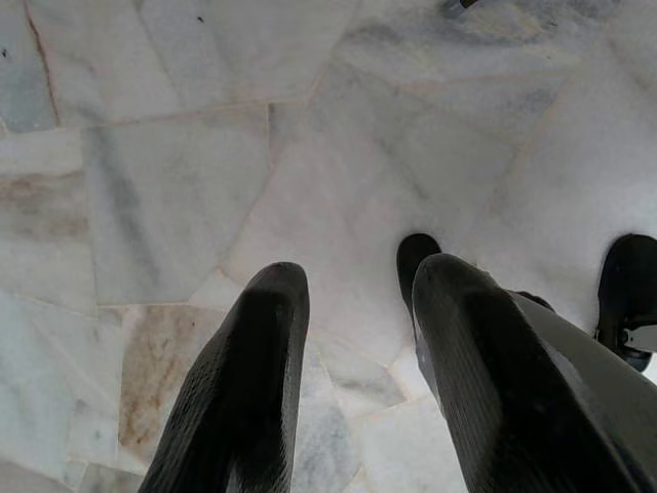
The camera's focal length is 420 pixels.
- What is the distance between the camera and the surface at (145, 91)?
a) 71.2 centimetres
b) 46.2 centimetres
- a)
- Need depth of the surface at (205, 96) from the camera.
a) 46.3 centimetres
b) 154.9 centimetres
c) 103.6 centimetres
d) 69.3 centimetres
- d)
- Work out how far the surface at (442, 469) is from the surface at (145, 91).
a) 45.1 centimetres
b) 80.1 centimetres
- b)
- Estimate the distance that separates the surface at (281, 28) and the surface at (193, 39).
a) 7.4 centimetres
b) 15.2 centimetres
c) 31.3 centimetres
- b)
- Give me the range from the camera to the surface at (386, 215).
a) 15.1 centimetres
b) 31.5 centimetres
c) 65.6 centimetres
- c)
